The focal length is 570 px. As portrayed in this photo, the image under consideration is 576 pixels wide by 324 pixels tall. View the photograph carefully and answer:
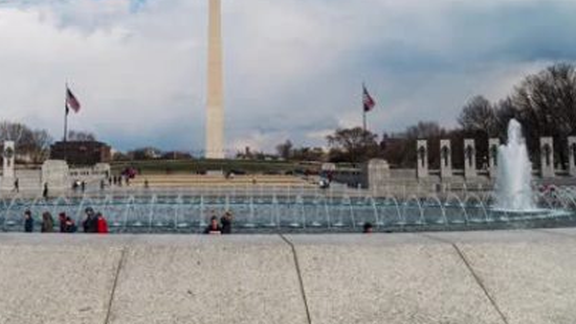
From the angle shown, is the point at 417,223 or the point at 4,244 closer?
the point at 4,244

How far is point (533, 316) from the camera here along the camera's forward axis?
4.79m

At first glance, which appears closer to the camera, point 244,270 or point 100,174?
point 244,270

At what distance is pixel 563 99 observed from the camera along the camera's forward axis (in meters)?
71.7

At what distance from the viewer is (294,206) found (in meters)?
25.4

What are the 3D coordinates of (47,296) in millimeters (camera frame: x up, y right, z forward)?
(-1054, -1885, 4388)

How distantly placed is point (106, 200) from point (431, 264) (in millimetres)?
27045

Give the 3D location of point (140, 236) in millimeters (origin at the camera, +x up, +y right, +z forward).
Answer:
(-685, -1366, 5228)

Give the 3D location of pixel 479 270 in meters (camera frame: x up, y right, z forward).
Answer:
(-0.89, 1.57, 5.07)

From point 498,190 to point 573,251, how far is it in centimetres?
2580

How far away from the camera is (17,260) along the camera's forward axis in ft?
15.2

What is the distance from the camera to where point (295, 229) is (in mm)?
15146

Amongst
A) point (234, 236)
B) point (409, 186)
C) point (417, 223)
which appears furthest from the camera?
point (409, 186)

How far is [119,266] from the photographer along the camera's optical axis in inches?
183

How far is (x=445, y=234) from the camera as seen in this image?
5.81 metres

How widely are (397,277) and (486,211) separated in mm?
18940

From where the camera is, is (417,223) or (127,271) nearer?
(127,271)

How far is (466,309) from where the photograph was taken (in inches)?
187

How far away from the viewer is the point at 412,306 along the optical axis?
4.68 metres

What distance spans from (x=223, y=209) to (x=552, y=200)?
18.0 metres

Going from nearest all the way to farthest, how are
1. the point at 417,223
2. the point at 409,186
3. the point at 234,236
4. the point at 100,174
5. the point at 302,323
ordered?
1. the point at 302,323
2. the point at 234,236
3. the point at 417,223
4. the point at 409,186
5. the point at 100,174

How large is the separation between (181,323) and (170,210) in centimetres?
1935

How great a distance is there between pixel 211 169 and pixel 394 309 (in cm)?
6502
